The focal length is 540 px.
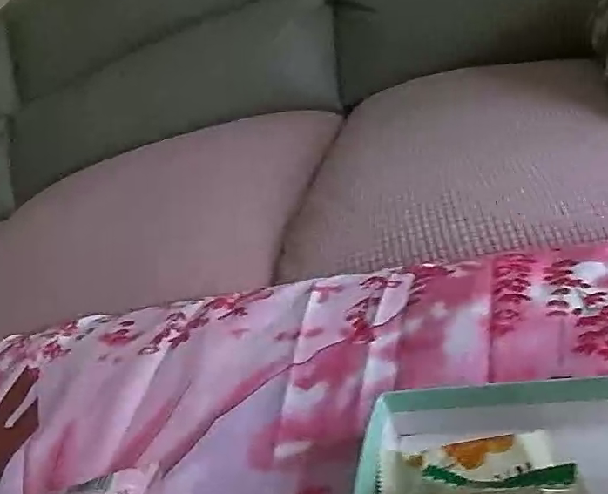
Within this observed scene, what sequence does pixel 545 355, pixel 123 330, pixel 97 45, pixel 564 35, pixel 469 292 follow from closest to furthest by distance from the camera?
pixel 545 355, pixel 469 292, pixel 123 330, pixel 564 35, pixel 97 45

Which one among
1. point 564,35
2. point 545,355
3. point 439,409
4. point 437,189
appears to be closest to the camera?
point 439,409

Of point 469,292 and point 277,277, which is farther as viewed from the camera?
point 277,277

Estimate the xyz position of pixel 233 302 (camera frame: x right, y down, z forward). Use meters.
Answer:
(-0.055, 0.041, 0.412)

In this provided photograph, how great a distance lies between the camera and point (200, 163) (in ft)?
2.536

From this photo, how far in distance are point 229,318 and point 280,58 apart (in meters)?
0.677

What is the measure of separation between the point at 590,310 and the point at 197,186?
522 millimetres

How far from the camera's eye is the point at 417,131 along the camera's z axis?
0.606m

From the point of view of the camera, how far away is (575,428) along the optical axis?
0.703 feet

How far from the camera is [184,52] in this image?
977 mm

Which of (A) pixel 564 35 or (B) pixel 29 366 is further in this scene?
(A) pixel 564 35

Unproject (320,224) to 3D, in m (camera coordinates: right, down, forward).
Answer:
(0.015, -0.021, 0.505)

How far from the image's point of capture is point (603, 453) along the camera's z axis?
0.656 feet

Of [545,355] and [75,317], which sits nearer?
[545,355]

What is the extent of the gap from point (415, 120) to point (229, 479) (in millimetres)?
505

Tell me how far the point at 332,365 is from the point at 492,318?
0.100 metres

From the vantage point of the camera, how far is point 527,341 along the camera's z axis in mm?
276

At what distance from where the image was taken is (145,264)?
54.8cm

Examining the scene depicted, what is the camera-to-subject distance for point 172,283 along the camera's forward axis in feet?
1.646

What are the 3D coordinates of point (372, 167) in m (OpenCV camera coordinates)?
(0.068, -0.083, 0.553)

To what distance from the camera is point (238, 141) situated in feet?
2.688

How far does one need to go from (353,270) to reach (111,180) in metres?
0.590

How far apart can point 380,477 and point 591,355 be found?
134 millimetres
